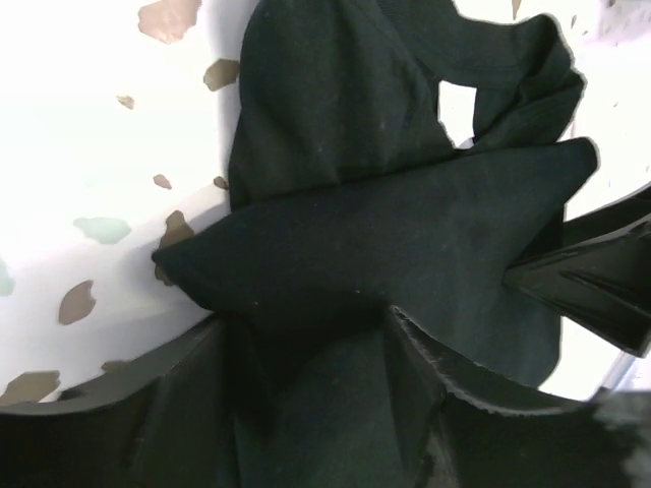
Operator: For this photo, is the point at <430, 236> or the point at <352, 251> closer to the camera?
Robot: the point at <352, 251>
Operator: For this photo, is the point at <385, 386> or the point at <511, 302> closer to the camera?
Robot: the point at <385, 386>
Operator: For this photo, is the point at <430, 282> or the point at <193, 177> closer to the camera?
Robot: the point at <193, 177>
Operator: what depth is the point at <142, 298> at
I need it in cm.
Robot: 12.6 cm
